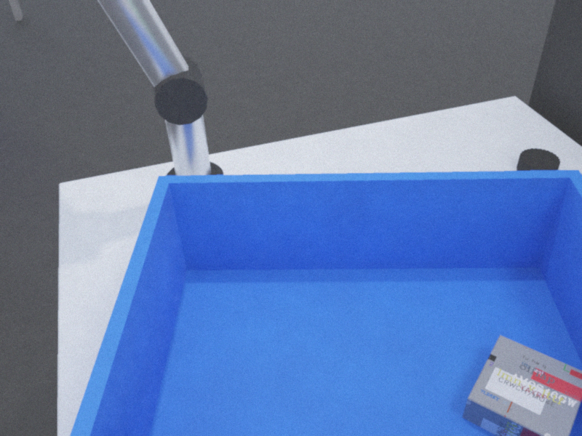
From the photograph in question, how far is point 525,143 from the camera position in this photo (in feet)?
2.61

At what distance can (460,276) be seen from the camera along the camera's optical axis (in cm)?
60.0

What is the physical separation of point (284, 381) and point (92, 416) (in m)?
0.19

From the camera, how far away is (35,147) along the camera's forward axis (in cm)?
208.8

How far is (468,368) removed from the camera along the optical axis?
1.681 ft

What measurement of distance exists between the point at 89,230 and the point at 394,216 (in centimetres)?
36.1

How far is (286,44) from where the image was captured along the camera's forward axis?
8.962ft

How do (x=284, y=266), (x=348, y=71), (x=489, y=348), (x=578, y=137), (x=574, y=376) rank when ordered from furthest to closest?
(x=348, y=71) → (x=578, y=137) → (x=284, y=266) → (x=489, y=348) → (x=574, y=376)

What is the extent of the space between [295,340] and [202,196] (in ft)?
0.54

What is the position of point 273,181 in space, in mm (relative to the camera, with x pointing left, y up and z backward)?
(17, 35, -542)

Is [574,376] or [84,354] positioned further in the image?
[84,354]

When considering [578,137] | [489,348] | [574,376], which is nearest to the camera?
[574,376]

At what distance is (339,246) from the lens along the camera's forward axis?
59.3cm

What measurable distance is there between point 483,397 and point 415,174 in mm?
207

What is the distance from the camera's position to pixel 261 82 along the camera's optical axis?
243.5 cm

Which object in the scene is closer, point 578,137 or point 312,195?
point 312,195

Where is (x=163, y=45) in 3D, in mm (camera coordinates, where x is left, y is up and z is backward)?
(128, 174, -576)

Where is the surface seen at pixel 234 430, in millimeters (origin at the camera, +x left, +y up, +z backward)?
(47, -176, -473)

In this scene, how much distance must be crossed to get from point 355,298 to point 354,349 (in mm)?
64

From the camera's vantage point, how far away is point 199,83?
1.975 feet

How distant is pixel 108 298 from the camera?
1.956 feet

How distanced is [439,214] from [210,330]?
0.820ft
